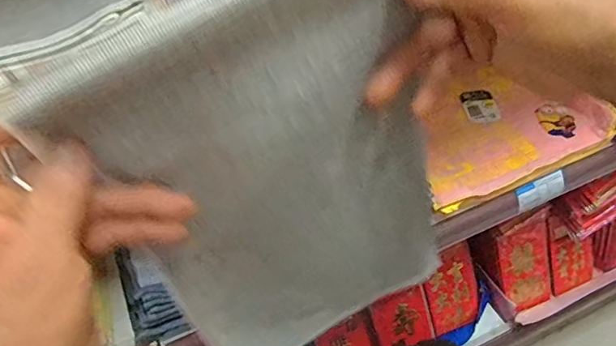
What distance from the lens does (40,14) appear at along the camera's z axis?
377 mm

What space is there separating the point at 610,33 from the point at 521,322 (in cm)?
73.4

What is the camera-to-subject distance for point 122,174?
26.2 cm

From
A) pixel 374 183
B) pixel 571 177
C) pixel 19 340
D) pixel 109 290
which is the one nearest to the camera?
pixel 19 340

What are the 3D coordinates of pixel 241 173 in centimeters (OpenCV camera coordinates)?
(-3.4, 0.1, 27.5)

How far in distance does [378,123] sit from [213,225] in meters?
0.113

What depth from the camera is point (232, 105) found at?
24.8 centimetres

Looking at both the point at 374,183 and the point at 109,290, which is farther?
the point at 109,290

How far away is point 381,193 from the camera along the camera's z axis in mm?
347

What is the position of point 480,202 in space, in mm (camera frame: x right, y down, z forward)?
(230, 39, 651)

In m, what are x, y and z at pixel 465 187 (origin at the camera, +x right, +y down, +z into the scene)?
(0.208, 0.019, 0.647)

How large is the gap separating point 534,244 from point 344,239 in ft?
1.990

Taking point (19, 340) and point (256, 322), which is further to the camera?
point (256, 322)

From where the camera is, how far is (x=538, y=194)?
2.223 ft

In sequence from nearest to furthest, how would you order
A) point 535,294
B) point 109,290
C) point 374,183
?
1. point 374,183
2. point 109,290
3. point 535,294

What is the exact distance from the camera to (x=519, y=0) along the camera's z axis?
216 millimetres

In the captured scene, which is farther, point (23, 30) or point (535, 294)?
point (535, 294)

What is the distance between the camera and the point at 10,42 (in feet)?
1.182

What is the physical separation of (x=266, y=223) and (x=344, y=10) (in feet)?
0.455

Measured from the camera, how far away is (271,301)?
0.387 m

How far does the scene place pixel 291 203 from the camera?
30.8 cm

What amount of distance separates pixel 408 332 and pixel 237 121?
64.6cm

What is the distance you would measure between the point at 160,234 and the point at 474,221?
498 millimetres
